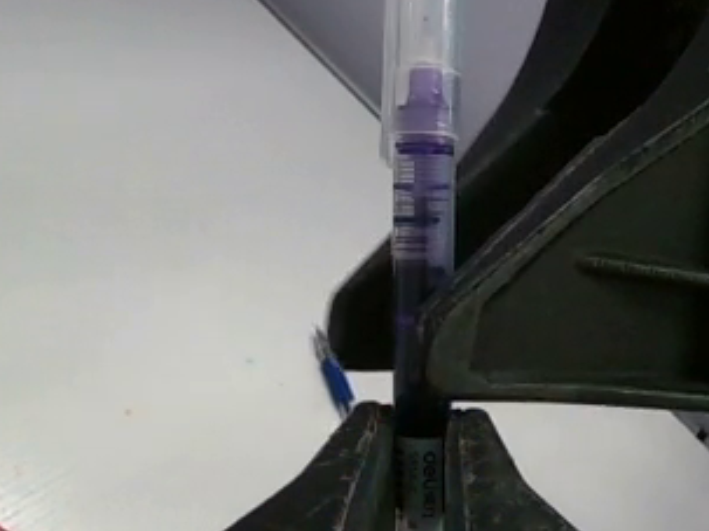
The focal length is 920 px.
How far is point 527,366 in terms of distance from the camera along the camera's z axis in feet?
0.47

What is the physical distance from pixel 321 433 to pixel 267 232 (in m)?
0.15

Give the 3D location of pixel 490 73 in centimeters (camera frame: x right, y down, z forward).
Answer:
(11.7, -16.3, 78.7)

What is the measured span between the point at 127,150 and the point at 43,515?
10.28 inches

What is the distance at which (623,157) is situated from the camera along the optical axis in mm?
148

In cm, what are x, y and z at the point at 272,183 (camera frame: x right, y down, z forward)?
(-5.4, -5.4, 63.3)

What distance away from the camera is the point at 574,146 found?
176 millimetres

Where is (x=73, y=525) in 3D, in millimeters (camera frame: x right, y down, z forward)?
(-114, 107, 383)

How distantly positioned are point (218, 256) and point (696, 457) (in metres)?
0.39

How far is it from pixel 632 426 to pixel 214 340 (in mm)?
329

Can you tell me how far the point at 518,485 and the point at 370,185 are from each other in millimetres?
601

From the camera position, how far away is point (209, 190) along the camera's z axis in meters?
0.59

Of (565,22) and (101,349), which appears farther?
(101,349)

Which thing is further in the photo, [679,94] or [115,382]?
[115,382]

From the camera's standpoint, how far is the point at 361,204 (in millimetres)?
673

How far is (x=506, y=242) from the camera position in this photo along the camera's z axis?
14.2 cm

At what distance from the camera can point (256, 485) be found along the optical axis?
1.455ft

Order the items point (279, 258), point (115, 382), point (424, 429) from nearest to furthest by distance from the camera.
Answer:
1. point (424, 429)
2. point (115, 382)
3. point (279, 258)

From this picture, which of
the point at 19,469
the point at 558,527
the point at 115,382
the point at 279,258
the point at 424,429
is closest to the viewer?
the point at 558,527

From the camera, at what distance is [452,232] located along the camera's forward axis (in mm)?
145

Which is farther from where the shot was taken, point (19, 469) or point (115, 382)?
point (115, 382)

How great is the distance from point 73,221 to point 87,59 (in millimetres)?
159

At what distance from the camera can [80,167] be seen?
0.54 metres
